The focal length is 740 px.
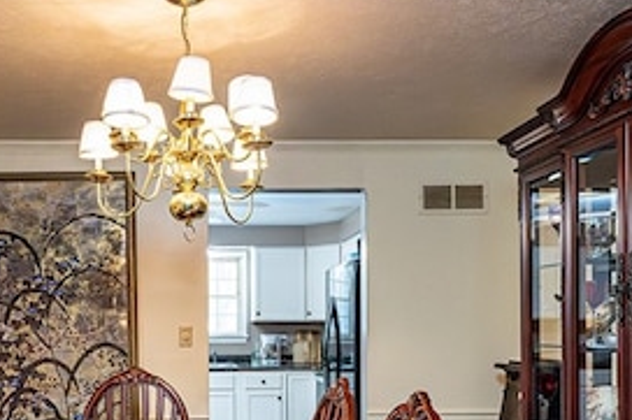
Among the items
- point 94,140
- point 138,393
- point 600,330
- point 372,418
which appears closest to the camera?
point 94,140

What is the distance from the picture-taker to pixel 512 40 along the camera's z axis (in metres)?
3.01

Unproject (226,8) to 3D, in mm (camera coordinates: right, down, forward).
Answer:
(-301, -640, 2487)

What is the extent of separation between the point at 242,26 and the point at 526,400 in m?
1.99

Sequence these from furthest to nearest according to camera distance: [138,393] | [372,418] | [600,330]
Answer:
[372,418]
[138,393]
[600,330]

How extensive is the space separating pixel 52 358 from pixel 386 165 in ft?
7.35

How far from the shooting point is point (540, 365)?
3.31 meters

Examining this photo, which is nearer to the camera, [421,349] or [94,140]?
[94,140]

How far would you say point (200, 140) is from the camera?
237 cm

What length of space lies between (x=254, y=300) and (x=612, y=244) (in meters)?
4.91

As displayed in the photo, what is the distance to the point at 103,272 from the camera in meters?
4.12

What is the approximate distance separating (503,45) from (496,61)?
0.18 meters

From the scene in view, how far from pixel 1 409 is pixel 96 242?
1105 mm

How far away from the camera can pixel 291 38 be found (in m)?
2.80

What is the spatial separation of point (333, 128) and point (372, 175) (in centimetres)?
49

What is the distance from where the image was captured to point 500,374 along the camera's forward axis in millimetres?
4492

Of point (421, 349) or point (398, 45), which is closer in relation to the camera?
point (398, 45)

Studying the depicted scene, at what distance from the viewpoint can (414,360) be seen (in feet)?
14.5

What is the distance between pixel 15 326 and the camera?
13.1ft

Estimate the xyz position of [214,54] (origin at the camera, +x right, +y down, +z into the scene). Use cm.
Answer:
(-40, -58, 290)

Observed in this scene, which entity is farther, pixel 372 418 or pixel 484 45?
pixel 372 418

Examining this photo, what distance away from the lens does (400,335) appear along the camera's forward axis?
4433 millimetres

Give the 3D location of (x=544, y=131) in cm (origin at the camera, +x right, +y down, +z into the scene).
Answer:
(88, -29, 323)
